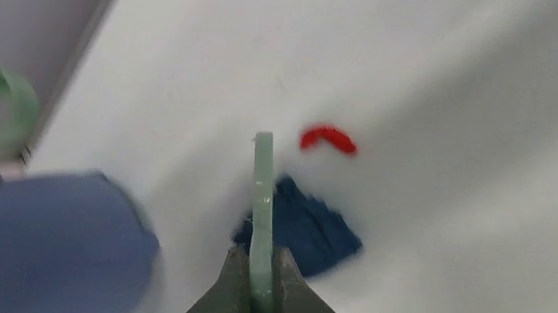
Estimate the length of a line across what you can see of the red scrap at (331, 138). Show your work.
Real span ≈ 4.3 cm
Edge pixels: (301, 135), (352, 141)
Span in pixels = √((352 - 301)² + (141 - 135)²) = 51 px
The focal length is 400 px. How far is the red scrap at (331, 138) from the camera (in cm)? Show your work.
Distance = focal length · real span / span in pixels = 400 · 4.3 / 51 = 33.7 cm
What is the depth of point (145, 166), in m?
0.468
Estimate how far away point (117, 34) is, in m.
0.448
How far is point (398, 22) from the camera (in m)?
0.274
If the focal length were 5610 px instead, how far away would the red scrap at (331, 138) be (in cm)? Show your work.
Distance = focal length · real span / span in pixels = 5610 · 4.3 / 51 = 473.0 cm
